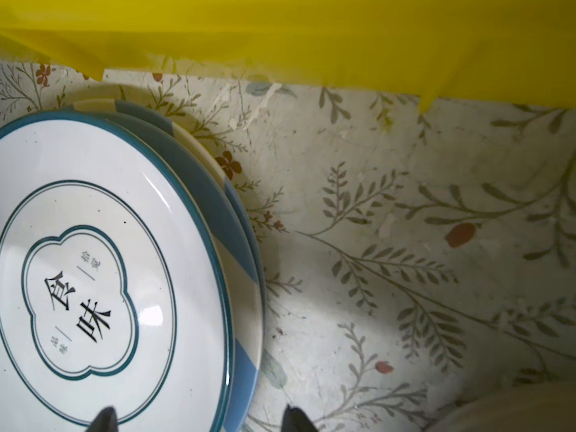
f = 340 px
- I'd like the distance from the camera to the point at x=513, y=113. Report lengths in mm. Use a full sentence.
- The point at x=513, y=113 sits 152 millimeters from the camera.
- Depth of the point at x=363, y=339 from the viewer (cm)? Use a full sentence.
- The distance from the camera to the point at x=363, y=339 is 16.1 centimeters.
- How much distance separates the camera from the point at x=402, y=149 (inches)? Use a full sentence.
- Relative to the camera, the point at x=402, y=149 sits at a depth of 6.2 inches.
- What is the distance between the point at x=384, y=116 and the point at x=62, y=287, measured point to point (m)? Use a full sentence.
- The distance of the point at x=384, y=116 from the point at x=62, y=287 is about 0.184 meters.
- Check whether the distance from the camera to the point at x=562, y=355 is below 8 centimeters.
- No.
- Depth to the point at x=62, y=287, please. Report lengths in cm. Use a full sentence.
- From where the picture was taken, the point at x=62, y=287 is about 17.0 centimeters away.
